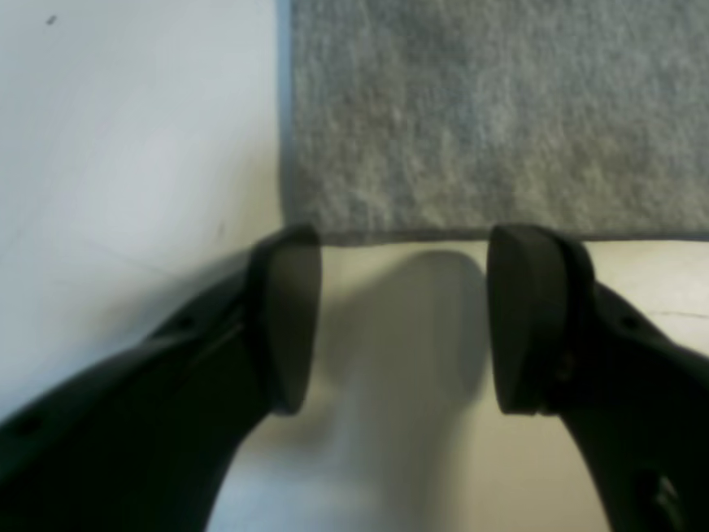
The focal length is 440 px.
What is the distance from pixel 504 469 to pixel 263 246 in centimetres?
8.1

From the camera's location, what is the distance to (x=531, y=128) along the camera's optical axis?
4.91 inches

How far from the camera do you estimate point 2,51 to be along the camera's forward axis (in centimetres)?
13.8

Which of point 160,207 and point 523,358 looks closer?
point 523,358

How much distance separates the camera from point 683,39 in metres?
0.128

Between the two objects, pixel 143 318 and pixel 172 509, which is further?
pixel 143 318

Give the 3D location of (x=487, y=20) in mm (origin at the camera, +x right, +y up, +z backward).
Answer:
(41, 75, -132)

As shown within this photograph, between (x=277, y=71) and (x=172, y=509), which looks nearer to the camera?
(x=172, y=509)

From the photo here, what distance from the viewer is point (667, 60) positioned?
12.7 centimetres

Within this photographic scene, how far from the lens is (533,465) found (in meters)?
0.107

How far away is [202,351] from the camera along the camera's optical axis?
2.91 inches

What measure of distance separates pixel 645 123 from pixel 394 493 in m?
0.127

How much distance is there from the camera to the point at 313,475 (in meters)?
0.110

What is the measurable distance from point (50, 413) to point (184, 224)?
2.78 inches

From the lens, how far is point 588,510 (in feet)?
0.340

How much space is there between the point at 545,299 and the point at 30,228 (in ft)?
0.421

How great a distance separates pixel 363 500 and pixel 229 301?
6.3cm

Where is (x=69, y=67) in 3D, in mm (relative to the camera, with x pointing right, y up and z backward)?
(-78, 55, -136)

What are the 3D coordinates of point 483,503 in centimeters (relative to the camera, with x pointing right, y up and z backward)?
(3.3, -6.0, -10.6)

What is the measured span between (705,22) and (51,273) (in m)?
0.205

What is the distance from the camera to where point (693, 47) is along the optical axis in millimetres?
128
